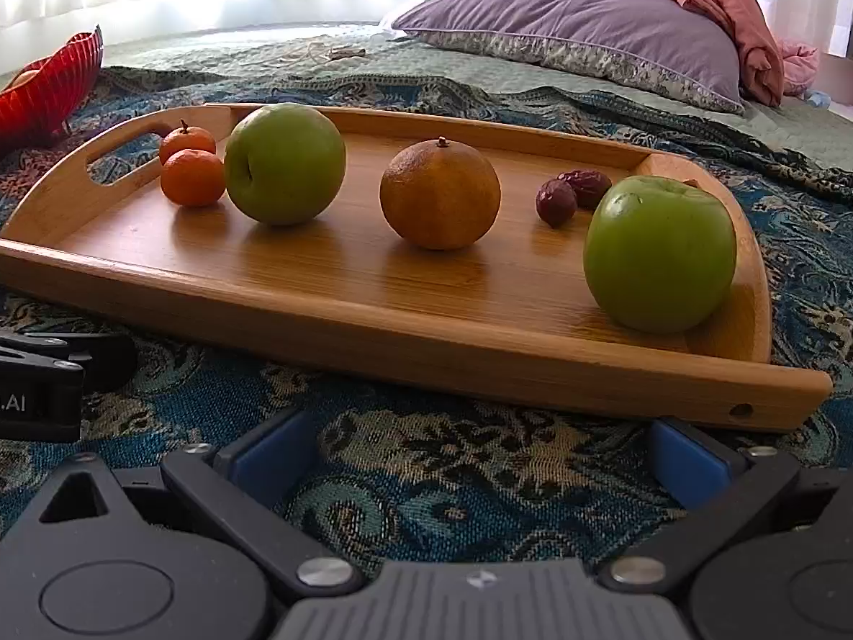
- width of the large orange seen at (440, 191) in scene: 5 cm
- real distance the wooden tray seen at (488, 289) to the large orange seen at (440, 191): 4 cm
